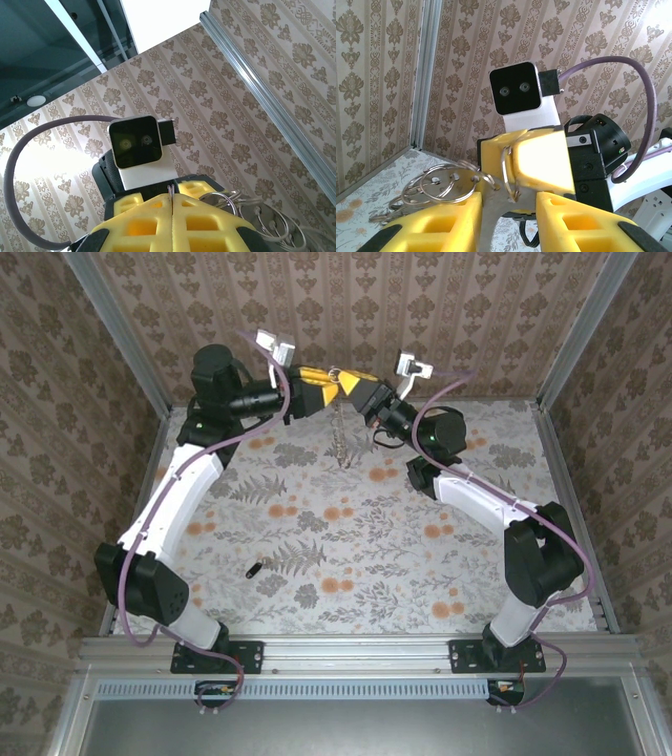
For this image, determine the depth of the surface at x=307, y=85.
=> roughly 0.545 m
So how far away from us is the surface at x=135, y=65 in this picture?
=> roughly 0.771 m
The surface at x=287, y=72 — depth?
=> roughly 0.585 m
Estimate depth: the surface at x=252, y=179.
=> roughly 0.671 m
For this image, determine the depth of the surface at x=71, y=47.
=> roughly 3.003 m
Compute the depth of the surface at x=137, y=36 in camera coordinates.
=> roughly 2.239 m
